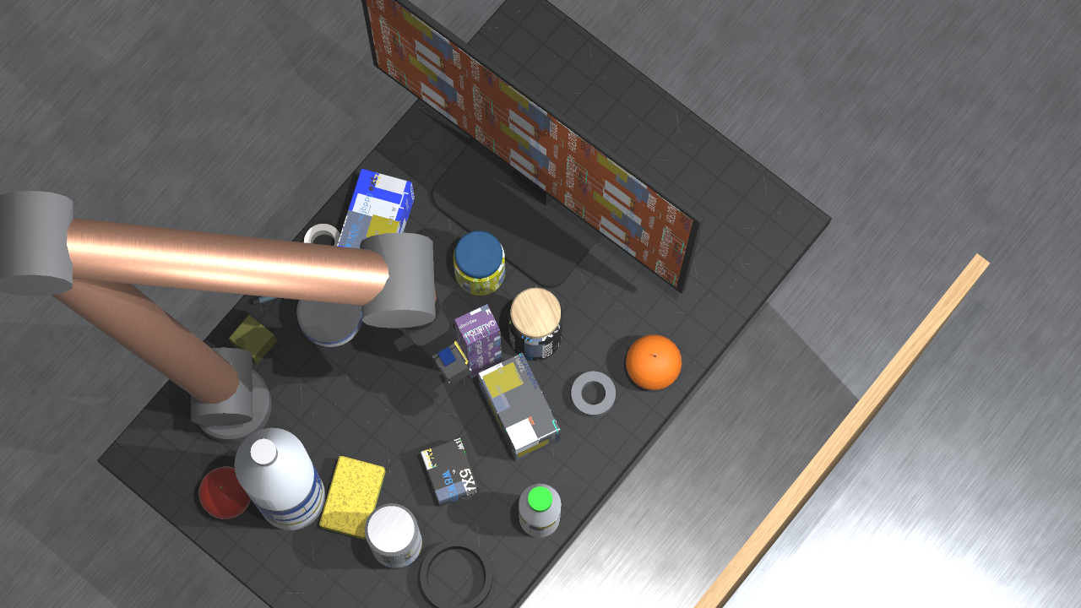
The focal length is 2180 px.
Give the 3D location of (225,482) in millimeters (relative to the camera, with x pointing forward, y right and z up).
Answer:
(2779, -401, -228)

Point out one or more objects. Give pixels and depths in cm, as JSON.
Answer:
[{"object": "box", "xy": [479, 339], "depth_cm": 269.7}]

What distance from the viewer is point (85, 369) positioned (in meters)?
3.623

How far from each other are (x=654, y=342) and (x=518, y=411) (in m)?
0.200

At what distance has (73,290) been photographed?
2.188 m

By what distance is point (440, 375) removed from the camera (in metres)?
2.879

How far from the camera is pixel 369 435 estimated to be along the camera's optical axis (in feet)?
9.376

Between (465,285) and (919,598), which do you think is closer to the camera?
(465,285)

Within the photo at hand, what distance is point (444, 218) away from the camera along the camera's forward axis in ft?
9.626

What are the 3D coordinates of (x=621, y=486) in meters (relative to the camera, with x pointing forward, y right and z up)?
(3.578, 0.132, -0.300)

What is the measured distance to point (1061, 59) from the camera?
12.377 feet

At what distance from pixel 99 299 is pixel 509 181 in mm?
822

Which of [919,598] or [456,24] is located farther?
[456,24]

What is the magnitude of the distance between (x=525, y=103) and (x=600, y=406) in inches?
18.78

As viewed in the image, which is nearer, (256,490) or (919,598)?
(256,490)

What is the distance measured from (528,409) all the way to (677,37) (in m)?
1.180

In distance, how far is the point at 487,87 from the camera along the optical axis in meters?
2.613

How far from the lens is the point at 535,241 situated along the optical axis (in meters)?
2.916
